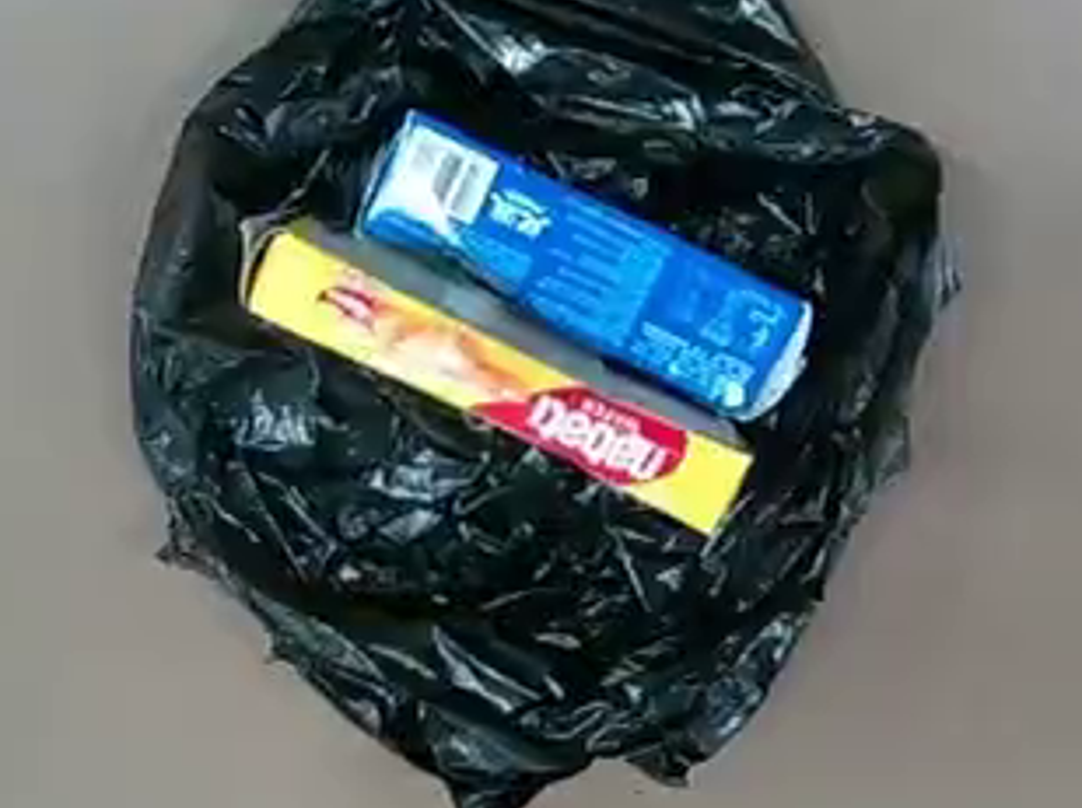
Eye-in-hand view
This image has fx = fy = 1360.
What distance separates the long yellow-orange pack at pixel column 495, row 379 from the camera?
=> approx. 50.8 centimetres
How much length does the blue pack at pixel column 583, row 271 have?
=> approx. 18.5 centimetres
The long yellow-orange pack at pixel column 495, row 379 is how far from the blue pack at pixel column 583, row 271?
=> approx. 5.8 centimetres
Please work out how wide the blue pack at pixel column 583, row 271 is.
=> approx. 5.1 centimetres
